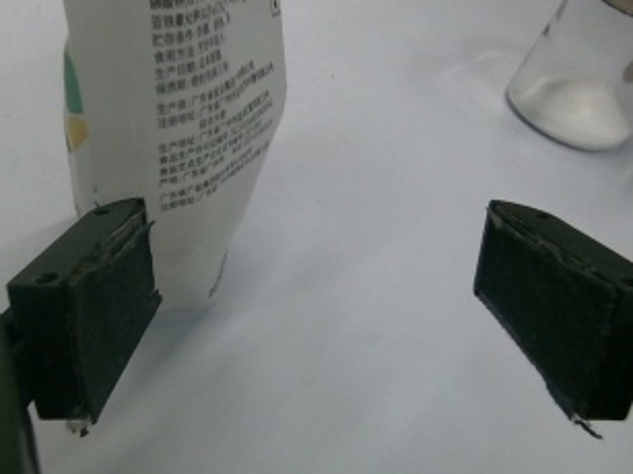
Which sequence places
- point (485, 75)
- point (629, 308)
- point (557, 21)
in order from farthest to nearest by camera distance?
point (485, 75) > point (557, 21) > point (629, 308)

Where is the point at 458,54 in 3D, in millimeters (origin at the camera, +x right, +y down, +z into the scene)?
(105, -136, 339)

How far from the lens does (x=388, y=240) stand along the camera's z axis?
19.6 cm

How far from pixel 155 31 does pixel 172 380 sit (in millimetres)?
99

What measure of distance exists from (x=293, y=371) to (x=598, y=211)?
0.656 feet

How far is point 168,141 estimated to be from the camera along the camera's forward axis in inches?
3.63

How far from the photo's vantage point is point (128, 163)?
94 mm

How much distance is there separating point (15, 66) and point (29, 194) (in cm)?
8.8

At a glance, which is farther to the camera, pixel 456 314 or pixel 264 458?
pixel 456 314

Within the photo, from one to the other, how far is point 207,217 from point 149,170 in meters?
0.024

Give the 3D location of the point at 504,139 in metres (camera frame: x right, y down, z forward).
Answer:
(0.112, -0.059, 0.276)

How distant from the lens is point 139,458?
0.118 m

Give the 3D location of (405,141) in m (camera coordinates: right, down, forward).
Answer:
(0.048, -0.052, 0.248)

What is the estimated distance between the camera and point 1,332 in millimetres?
63

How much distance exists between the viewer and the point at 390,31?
33.5 centimetres

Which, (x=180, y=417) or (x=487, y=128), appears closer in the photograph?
(x=180, y=417)

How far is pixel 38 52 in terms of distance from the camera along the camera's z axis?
0.712 ft

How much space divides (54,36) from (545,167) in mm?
283

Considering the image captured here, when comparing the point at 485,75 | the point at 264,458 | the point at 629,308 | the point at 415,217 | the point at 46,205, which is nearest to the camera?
the point at 629,308

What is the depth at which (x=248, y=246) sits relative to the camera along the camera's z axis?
17.3cm

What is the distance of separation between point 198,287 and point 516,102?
25.5 centimetres

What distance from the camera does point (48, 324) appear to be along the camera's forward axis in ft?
0.216
